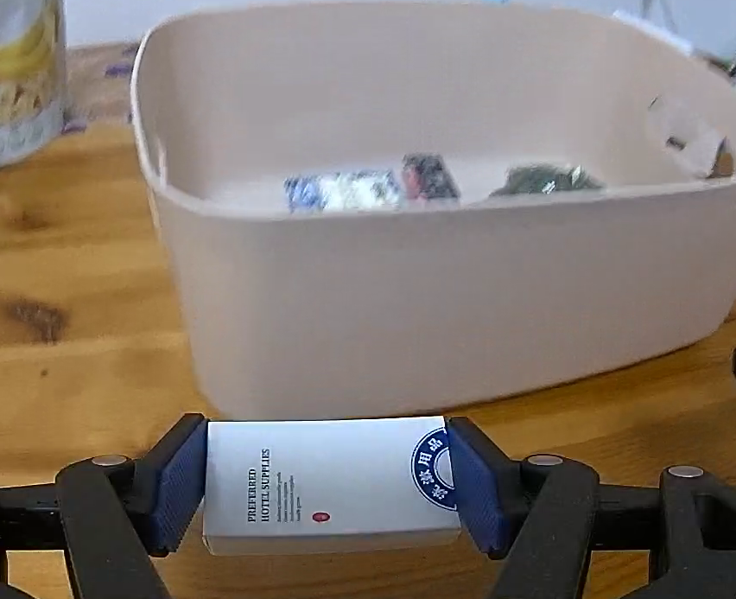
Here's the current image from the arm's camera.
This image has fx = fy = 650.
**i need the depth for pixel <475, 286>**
21 cm.

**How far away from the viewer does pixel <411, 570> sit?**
22 cm.

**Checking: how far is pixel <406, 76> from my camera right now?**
37 cm.

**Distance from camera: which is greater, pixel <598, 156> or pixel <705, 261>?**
Pixel <598, 156>.

